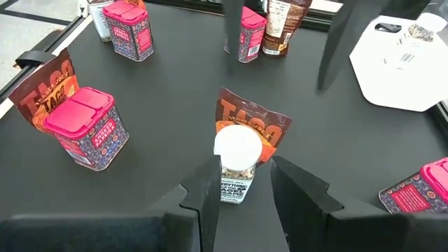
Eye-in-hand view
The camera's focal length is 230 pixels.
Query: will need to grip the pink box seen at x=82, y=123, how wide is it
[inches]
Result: 3.5 in.
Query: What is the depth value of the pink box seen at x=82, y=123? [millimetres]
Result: 236 mm.
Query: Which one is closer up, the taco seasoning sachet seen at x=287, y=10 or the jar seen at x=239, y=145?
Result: The jar.
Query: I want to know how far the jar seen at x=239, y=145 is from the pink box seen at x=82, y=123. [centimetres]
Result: 16.5 cm.
